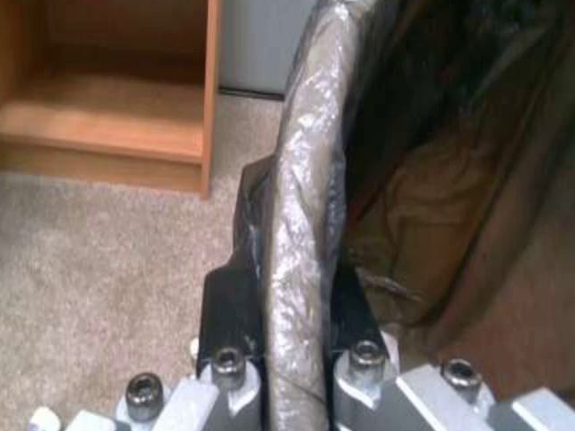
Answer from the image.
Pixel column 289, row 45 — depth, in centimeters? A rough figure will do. 98 cm
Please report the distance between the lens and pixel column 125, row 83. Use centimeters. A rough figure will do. 85 cm
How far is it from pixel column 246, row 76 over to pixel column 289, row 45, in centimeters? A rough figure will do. 11 cm
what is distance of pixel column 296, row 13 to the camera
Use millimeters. 937 mm
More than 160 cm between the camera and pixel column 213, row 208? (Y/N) N
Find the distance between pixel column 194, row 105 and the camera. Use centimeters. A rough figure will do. 85 cm
